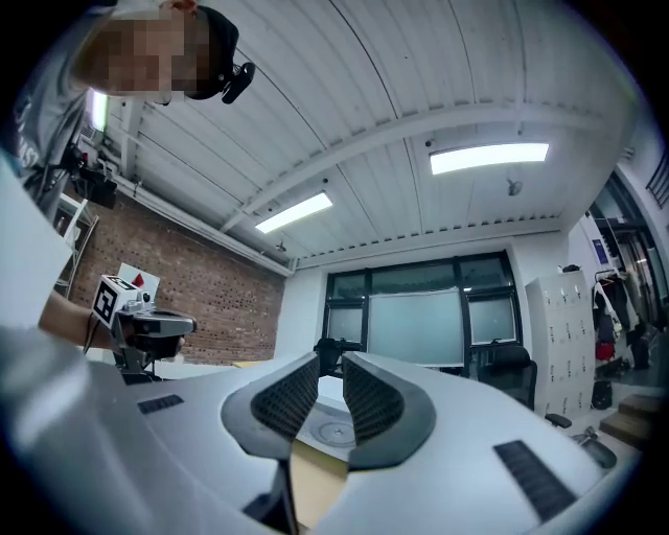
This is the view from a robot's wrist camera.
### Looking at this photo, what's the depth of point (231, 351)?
Point (231, 351) sits about 8.4 ft away.

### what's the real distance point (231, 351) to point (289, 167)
I get 10.6 ft.

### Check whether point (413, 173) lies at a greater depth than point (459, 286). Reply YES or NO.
NO

